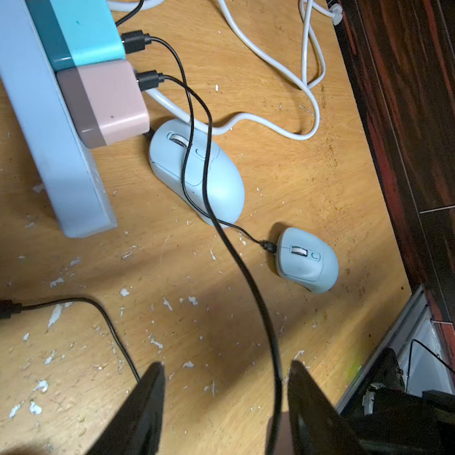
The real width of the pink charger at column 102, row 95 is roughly 4.4 cm.
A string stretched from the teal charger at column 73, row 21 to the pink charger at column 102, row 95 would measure 4.2 cm.
